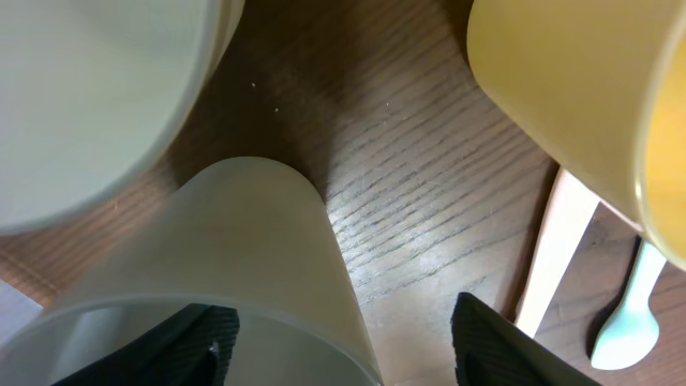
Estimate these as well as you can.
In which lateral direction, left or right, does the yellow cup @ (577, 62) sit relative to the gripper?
right
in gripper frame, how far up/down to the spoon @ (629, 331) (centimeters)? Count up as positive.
-7.2
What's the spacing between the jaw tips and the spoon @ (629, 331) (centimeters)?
18.0
